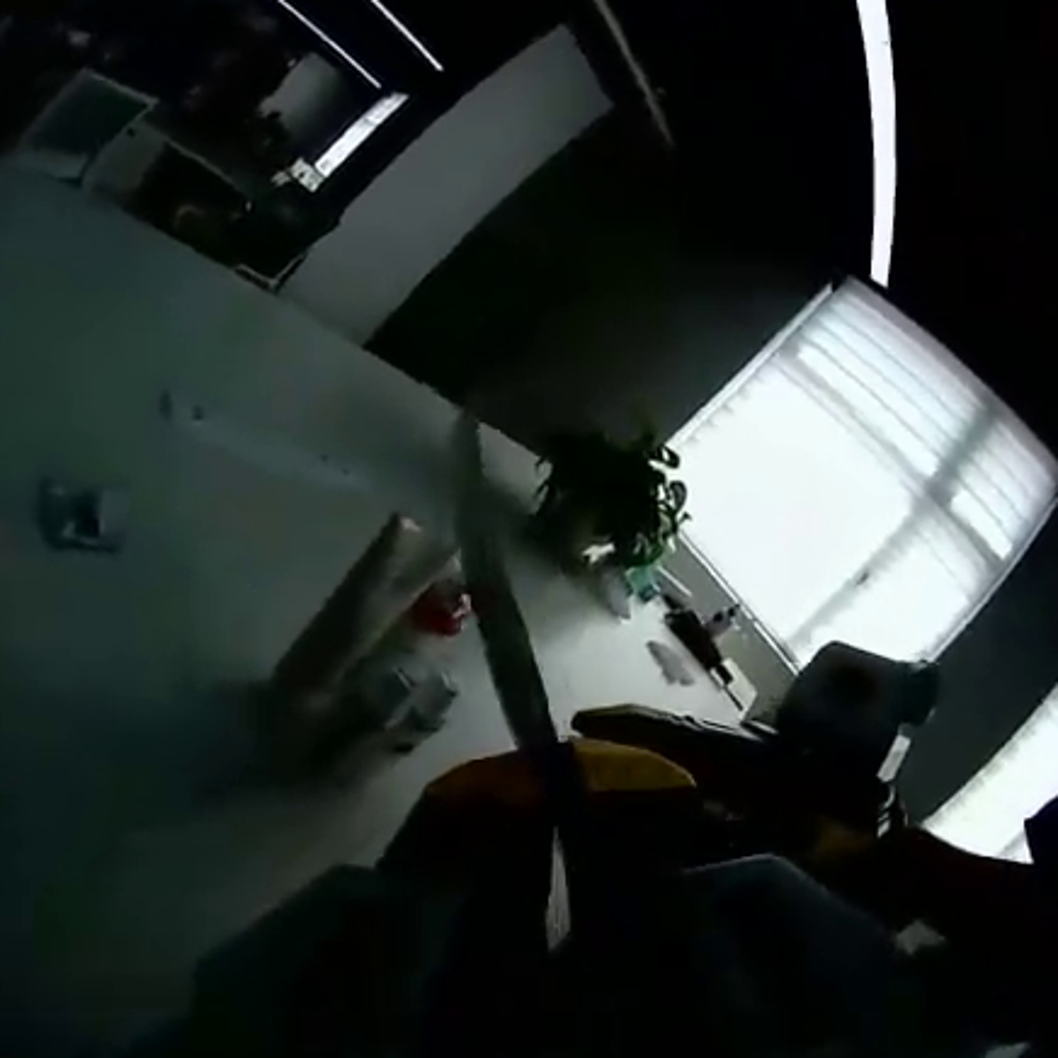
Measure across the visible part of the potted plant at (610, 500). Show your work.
Physical size ~ 27.5 cm
Edges: (610, 440), (610, 561)
Apparent size = 561 - 440 = 121 px
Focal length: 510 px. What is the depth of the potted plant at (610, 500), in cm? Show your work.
Distance = focal length * physical size / apparent size = 510 * 27.5 / 121 = 115.9 cm
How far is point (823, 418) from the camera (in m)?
2.37
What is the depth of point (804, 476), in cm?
236.1
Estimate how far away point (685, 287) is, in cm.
277.2
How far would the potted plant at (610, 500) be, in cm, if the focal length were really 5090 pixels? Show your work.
Distance = focal length * physical size / apparent size = 5090 * 27.5 / 121 = 1156.8 cm
